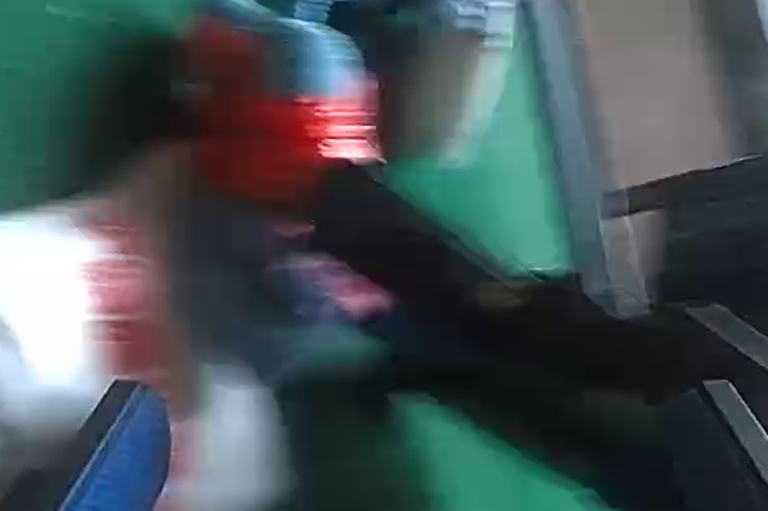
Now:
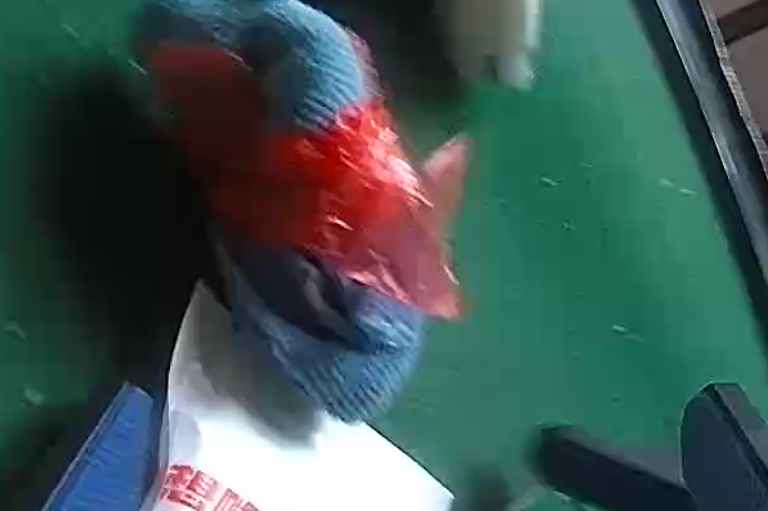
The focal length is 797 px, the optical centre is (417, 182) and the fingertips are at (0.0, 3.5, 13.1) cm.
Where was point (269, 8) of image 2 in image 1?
[305, 24]
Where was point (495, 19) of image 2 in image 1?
[453, 103]
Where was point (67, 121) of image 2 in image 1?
[116, 70]
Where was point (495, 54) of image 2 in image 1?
[446, 132]
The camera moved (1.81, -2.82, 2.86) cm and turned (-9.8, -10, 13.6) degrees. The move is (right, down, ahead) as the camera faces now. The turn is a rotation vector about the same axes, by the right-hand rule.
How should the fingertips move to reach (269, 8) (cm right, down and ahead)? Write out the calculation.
In image 1: (305, 24)
Lens distortion: small
With the camera's turn undone = (305, 24) rotated by (9.8, 10, -13.6) degrees = (390, -104)
Parallax in x = 390 - 269 = 121 px
Pixels from centre = 390 - 417 = -27 px
Depth = (focal length * move right - pixels from centre * move ahead) / parallax = (797 * 1.81 - (-27) * 2.86) / 121 = (1442.57 - (-77.22)) / 121 = 1519.79 / 121 = 12.6 cm
Right of the camera = (x - centre x) * depth / focal length = (269 - 417) * 12.6 / 797 = -2.3 cm
Down from the camera = (y - centre y) * depth / focal length = (8 - 182) * 12.6 / 797 = -2.8 cm
From the fingertips = (right, down, depth) - fingertips = (-2.3, -2.8, 12.6) - (0.0, 3.5, 13.1) = (-2.3, -6.3, -0.5) cm
Between the fingers? no
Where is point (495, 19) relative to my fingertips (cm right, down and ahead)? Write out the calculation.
In image 1: (453, 103)
Lens distortion: small
With the camera's turn undone = (453, 103) rotated by (9.8, 10, -13.6) degrees = (560, -65)
Parallax in y = -65 - 19 = -84 px
Pixels from centre = -65 - 182 = -247 px
Depth = (focal length * move down - pixels from centre * move ahead) / parallax = (797 * (-2.82) - (-247) * 2.86) / (-84) = (-2247.54 - (-706.42)) / (-84) = -1541.12 / (-84) = 18.3 cm
Right of the camera = (x - centre x) * depth / focal length = (495 - 417) * 18.3 / 797 = 1.8 cm
Down from the camera = (y - centre y) * depth / focal length = (19 - 182) * 18.3 / 797 = -3.7 cm
From the fingertips = (right, down, depth) - fingertips = (1.8, -3.7, 18.3) - (0.0, 3.5, 13.1) = (1.8, -7.2, 5.2) cm
Between the fingers? no
